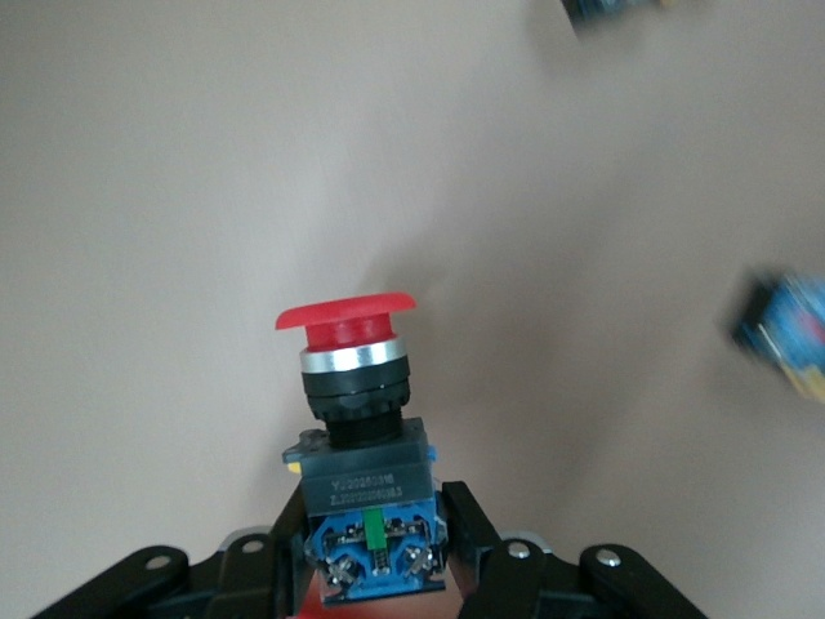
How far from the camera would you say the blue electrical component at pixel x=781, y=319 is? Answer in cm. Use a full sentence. The range from the camera to the blue electrical component at pixel x=781, y=319 is 20.7 cm.
